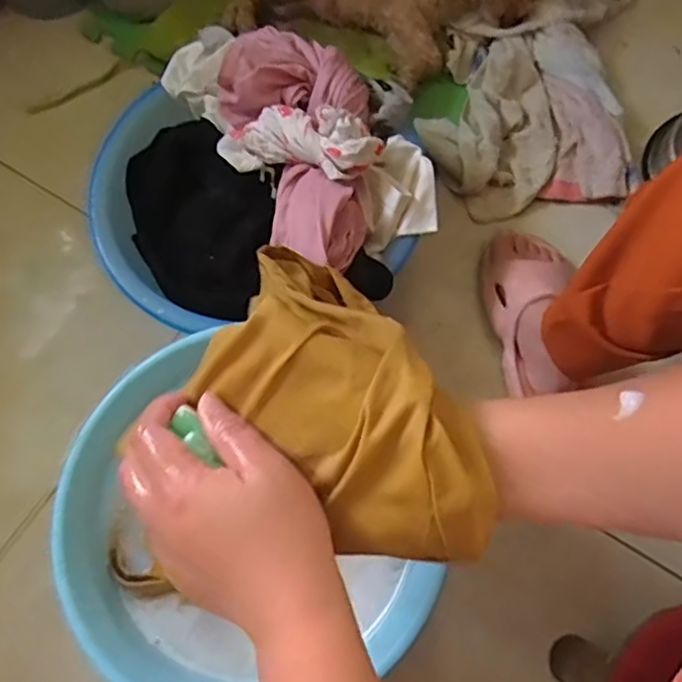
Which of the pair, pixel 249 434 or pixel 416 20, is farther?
pixel 416 20

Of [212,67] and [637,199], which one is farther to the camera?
[212,67]

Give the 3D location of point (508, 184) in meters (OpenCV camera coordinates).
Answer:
(0.218, -0.204, 0.806)

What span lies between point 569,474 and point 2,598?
0.625m

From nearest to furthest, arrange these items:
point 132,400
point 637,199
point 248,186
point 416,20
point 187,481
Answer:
point 187,481, point 637,199, point 132,400, point 248,186, point 416,20

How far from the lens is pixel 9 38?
944mm

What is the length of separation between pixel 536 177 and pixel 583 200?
6.9cm

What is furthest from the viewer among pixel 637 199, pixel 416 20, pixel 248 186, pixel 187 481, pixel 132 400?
pixel 416 20

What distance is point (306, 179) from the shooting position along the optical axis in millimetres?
631

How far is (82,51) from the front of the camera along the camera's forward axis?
936mm

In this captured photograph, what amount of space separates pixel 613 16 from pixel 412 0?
0.319m

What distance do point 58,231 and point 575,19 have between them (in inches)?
29.66

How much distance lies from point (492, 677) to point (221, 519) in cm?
45.9

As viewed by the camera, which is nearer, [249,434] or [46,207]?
[249,434]

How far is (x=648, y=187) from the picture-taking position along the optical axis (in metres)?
0.469

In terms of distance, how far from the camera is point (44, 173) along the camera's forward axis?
855 mm

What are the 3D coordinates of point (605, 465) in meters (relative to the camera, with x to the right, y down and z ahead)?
(0.119, 0.056, 0.278)

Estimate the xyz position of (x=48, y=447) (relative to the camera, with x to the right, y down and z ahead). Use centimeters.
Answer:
(-33.8, 12.2, 71.5)

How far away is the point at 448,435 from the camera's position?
0.267 meters

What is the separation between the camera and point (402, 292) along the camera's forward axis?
74.7 centimetres

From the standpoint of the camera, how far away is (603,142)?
2.589 ft

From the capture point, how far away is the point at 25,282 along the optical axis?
0.786 meters

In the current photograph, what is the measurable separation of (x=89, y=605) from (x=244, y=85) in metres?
0.534
